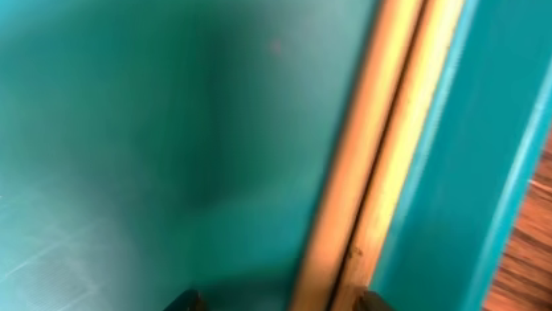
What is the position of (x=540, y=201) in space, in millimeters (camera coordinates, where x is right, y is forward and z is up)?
(67, 107, -12)

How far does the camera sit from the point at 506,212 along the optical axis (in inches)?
3.69

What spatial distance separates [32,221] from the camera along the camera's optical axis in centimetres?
9.3

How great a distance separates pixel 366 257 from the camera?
9.9 cm

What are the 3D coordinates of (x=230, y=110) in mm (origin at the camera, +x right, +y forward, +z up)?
(-10, 93, 10)

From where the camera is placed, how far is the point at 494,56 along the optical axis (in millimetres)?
92

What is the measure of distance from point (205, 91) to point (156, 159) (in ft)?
0.060

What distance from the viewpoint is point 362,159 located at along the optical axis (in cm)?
9.5

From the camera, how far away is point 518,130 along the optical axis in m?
0.090

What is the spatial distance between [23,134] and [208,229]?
44 millimetres

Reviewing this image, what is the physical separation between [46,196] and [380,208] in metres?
0.073

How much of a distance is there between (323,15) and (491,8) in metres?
0.037

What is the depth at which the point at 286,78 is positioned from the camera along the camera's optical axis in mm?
93

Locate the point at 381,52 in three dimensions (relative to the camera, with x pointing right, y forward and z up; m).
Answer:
(0.023, 0.091, 0.022)

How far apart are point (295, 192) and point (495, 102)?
0.156 ft

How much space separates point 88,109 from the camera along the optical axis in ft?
0.296

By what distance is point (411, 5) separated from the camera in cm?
9.0

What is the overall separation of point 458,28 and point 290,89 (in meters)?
0.040
